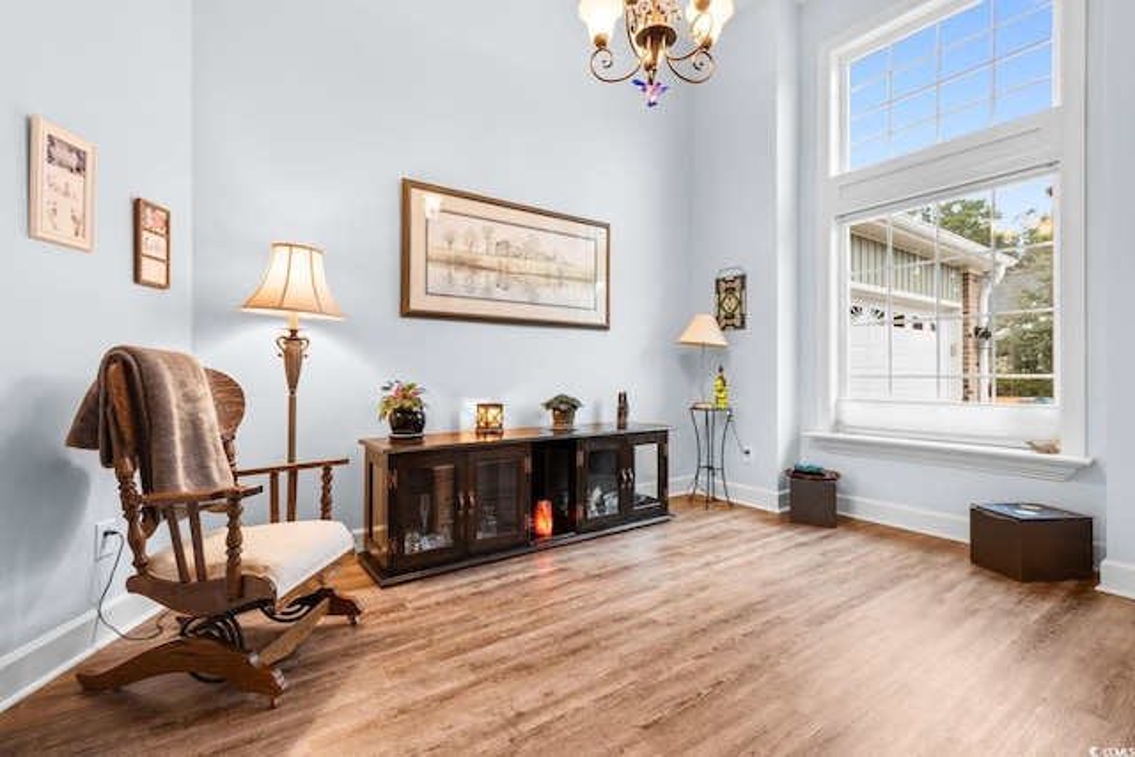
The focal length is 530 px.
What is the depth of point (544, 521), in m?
3.215
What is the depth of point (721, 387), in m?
4.207
